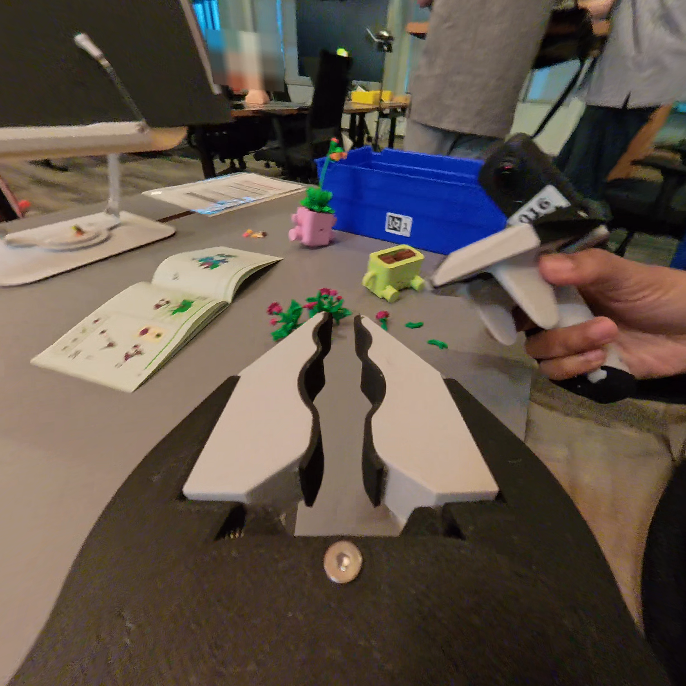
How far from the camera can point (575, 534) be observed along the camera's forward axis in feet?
0.185

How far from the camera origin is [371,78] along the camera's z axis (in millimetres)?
4952

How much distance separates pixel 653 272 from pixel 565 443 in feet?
0.525

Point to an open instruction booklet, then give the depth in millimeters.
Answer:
(155, 312), 311 millimeters

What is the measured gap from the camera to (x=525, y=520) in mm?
59

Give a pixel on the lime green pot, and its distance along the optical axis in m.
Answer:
[395,269], 0.358 m

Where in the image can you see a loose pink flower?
[382,316]

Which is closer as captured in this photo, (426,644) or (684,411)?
(426,644)

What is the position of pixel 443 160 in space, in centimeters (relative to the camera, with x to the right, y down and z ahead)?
(18.5, -33.6, 58.0)

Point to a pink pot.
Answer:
(313, 225)

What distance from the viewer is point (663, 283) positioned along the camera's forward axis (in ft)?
0.610

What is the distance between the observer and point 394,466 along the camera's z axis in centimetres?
6.9

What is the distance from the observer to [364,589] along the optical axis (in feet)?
0.154

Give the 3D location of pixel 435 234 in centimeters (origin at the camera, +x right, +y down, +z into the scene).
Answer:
(13.9, -16.4, 47.4)

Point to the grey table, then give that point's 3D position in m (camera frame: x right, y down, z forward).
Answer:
[74, 438], at (-0.181, 0.064, 0.216)

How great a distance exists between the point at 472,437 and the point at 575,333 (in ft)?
0.544

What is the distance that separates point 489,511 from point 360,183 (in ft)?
1.634

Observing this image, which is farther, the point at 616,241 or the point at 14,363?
the point at 616,241

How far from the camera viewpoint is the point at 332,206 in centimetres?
52.6

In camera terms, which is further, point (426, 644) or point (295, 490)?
point (295, 490)

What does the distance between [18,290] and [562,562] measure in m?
0.503

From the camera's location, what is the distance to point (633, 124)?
1.208 meters

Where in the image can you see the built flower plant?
(318, 306)
